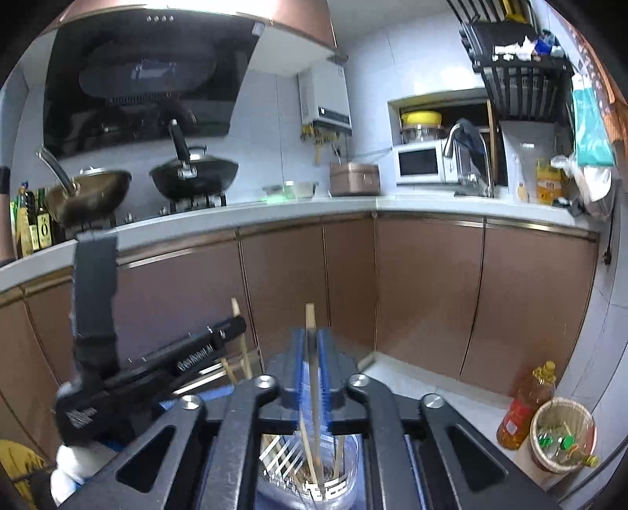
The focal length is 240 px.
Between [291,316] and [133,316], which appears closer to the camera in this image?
[133,316]

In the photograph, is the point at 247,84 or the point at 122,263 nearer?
the point at 122,263

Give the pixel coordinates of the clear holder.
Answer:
(349,471)

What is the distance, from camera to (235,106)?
1.004m

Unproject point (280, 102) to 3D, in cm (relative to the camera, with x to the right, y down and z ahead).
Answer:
(-17.7, -101.2, 116.6)

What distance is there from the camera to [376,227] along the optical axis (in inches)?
37.85

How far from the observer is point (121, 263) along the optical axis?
0.385m

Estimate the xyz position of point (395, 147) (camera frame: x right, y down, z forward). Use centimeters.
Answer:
(53.6, -78.8, 129.4)

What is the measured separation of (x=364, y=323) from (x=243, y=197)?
84.4 centimetres

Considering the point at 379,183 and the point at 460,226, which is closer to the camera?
the point at 460,226

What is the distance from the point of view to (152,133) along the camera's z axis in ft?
2.431

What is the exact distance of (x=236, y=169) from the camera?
75.0 centimetres

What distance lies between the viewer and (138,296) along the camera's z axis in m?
0.420

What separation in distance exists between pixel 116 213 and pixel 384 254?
1.164m

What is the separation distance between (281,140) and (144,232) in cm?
108.0

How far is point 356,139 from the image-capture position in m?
1.481

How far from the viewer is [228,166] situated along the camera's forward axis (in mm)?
704

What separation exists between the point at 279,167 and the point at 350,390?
4.440 feet
